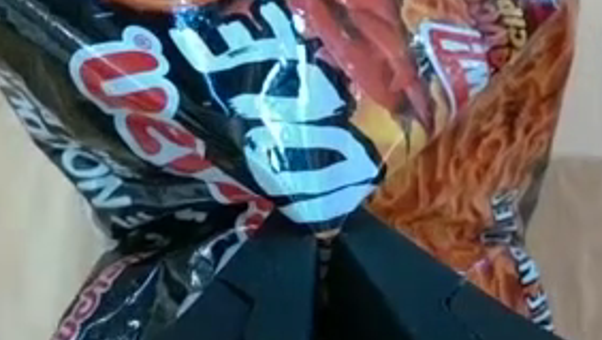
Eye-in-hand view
1. What's the straight distance from the packet at (x=267, y=80) over to point (x=41, y=116) (millimetres)?
39 millimetres.
2. What's the straight distance from point (x=144, y=240) over to point (x=453, y=129) (millimetres)?
55 millimetres.
3. What's the straight distance from point (x=297, y=246) over to point (x=502, y=178) (millimetres)?
54 millimetres.
4. What's the straight distance from point (x=596, y=24) over to point (x=543, y=65) (millimetres)?
163 millimetres.
5. distance from camera to point (x=596, y=24) (millimetres)?
265 millimetres.
